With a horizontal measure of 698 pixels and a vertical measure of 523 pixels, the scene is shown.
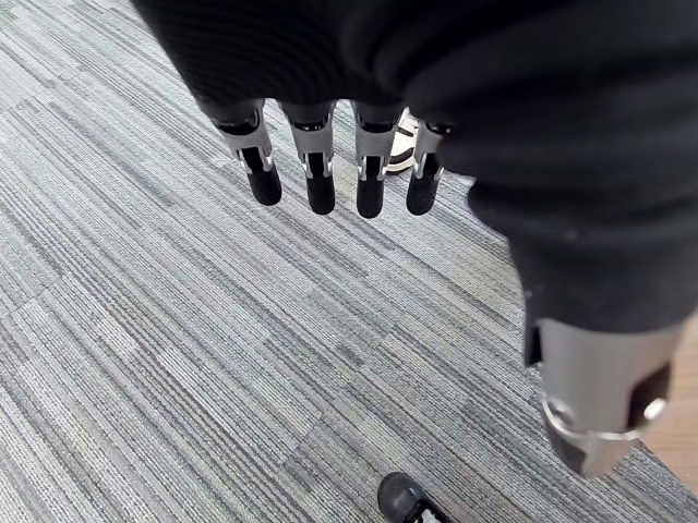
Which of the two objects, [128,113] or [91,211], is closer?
[91,211]

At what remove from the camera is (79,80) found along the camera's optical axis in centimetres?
77.0

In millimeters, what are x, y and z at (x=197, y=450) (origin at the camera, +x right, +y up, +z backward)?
(-216, -240, -446)

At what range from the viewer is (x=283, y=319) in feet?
1.763

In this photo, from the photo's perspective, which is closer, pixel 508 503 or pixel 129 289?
pixel 508 503

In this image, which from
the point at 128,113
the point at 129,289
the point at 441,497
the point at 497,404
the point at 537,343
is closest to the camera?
the point at 537,343

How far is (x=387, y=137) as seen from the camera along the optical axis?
0.132 m

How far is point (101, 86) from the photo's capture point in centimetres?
76.5

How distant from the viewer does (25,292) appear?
52.5 cm

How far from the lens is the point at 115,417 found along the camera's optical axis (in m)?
0.456

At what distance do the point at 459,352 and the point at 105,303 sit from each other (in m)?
0.570

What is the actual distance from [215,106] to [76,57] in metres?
1.091

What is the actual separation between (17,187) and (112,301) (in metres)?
0.336

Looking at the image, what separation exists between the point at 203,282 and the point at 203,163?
27.5 centimetres

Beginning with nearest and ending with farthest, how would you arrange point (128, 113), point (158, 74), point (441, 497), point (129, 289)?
point (441, 497) → point (129, 289) → point (128, 113) → point (158, 74)

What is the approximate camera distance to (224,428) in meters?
0.460

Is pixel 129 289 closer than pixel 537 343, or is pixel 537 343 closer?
pixel 537 343

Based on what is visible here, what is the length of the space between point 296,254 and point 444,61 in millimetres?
565

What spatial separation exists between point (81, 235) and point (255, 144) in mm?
626

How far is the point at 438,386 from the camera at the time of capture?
0.506m

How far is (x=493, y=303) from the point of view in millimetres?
578

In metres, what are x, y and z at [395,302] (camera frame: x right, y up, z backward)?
(0.063, -0.052, -0.566)

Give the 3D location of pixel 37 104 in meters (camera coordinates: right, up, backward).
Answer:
(-0.714, 0.373, -0.727)
